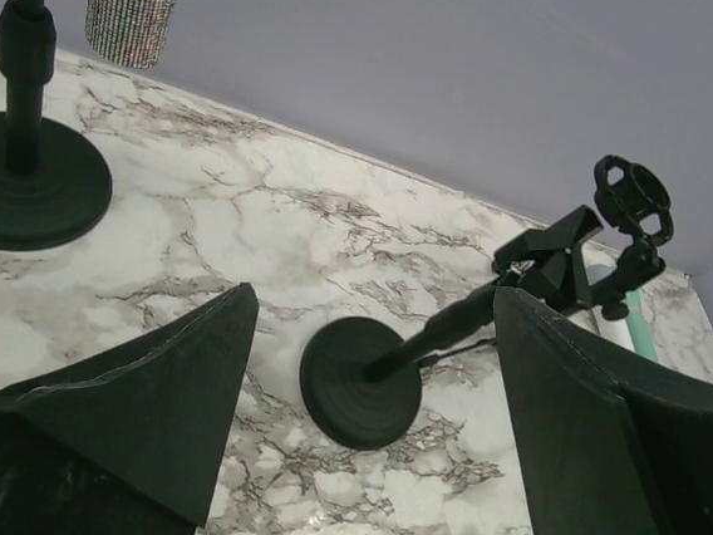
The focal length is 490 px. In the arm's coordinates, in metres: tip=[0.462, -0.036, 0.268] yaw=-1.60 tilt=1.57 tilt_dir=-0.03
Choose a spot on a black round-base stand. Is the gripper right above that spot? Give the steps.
Black round-base stand: at (365, 415)
Going straight down, the gripper lands at: (183, 478)
Offset right in the image ≈ 0.118 m
Offset up in the image ≈ 0.058 m
Image right, in the arm's axes = (cos(yaw), sin(yaw)) = (cos(-1.60), sin(-1.60)) = (-0.029, -1.000)
Image up, in the arm's axes = (-sin(yaw), cos(yaw)) = (1.000, -0.029)
Move = offset right × image right + offset up × image up = 0.118 × (-0.029, -1.000) + 0.058 × (1.000, -0.029) = (0.055, -0.120) m
Target = tip + move = (0.462, -0.036) + (0.055, -0.120) = (0.517, -0.156) m
Length of the move = √(0.055² + (-0.120)²) = 0.132 m
Lined up (within 0.02 m)? 0.132 ≥ 0.02, so no
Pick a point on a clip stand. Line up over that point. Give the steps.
Clip stand: at (360, 371)
Going straight down, the gripper lands at: (183, 478)
Offset right in the image ≈ 0.110 m
Offset up in the image ≈ 0.091 m
Image right, in the arm's axes = (cos(yaw), sin(yaw)) = (cos(-1.60), sin(-1.60)) = (-0.029, -1.000)
Image up, in the arm's axes = (-sin(yaw), cos(yaw)) = (1.000, -0.029)
Move = offset right × image right + offset up × image up = 0.110 × (-0.029, -1.000) + 0.091 × (1.000, -0.029) = (0.088, -0.113) m
Target = tip + move = (0.462, -0.036) + (0.088, -0.113) = (0.550, -0.149) m
Length of the move = √(0.088² + (-0.113)²) = 0.143 m
Lined up already (within 0.02 m)? 0.143 ≥ 0.02, so no
